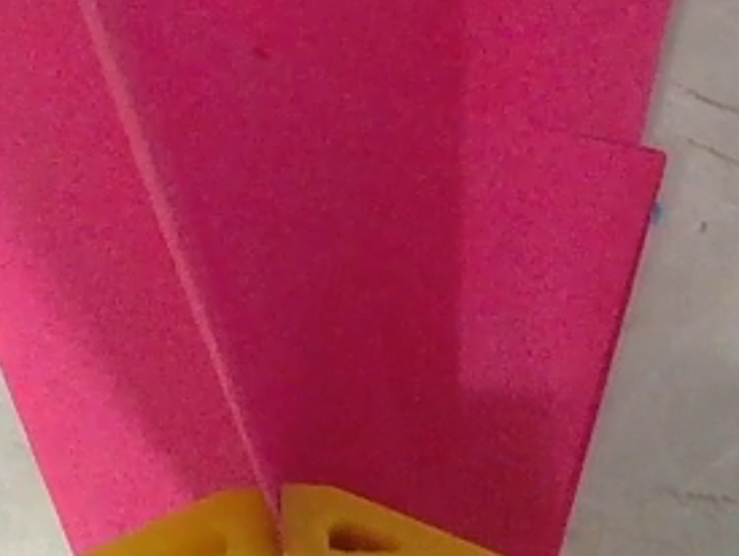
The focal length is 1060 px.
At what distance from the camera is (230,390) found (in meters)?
0.100

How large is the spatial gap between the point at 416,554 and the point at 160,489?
0.107 ft

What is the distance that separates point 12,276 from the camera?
4.27 inches

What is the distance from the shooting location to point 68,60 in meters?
0.110

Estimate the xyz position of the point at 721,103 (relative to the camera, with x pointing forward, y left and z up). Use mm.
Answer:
(99, -32, 16)

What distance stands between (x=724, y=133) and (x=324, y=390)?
0.043 meters

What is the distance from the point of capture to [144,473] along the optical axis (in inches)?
4.07

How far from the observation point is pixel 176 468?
0.103 m

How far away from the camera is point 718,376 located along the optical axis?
96mm

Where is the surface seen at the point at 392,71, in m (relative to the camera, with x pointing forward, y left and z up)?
(0.101, -0.002, 0.020)

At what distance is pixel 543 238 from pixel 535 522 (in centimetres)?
2.4

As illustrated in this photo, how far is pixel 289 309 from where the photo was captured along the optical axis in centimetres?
10.0

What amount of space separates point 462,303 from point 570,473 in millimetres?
17

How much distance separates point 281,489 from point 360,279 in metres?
0.020

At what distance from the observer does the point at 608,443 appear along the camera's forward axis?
97 mm

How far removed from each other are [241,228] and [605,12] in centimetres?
4.0

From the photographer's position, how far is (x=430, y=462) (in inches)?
3.79

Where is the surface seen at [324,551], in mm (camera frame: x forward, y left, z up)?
(81, 3, -20)
